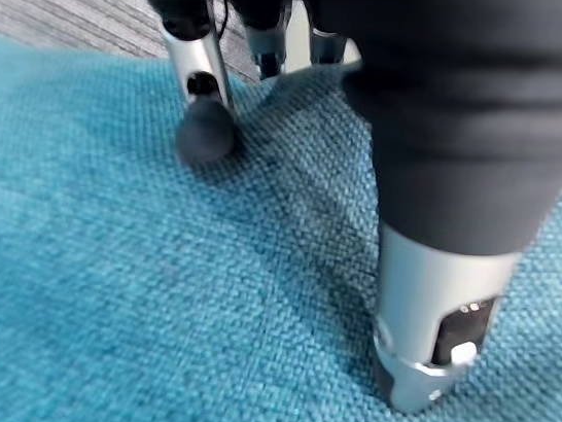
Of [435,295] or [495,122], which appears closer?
[495,122]

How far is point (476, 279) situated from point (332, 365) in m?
0.064

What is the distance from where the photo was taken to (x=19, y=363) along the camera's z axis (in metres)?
0.112

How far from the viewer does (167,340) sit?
10.9 cm

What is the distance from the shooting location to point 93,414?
0.334 ft

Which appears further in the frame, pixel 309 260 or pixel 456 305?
pixel 309 260

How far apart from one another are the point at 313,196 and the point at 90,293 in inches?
3.57

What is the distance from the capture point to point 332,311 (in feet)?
0.385

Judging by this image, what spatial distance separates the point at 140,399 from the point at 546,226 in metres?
0.160

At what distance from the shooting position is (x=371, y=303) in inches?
4.60

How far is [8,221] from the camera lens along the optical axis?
5.41 inches

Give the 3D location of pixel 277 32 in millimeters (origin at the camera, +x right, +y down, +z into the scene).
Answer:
(-1, -87, 160)

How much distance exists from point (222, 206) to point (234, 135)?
29mm

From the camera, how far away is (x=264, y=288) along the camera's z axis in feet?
0.402

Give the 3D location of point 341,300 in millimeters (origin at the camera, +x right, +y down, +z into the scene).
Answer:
(23, 34, 119)

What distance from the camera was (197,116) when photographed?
12.2cm

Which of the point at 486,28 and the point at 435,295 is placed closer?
the point at 486,28
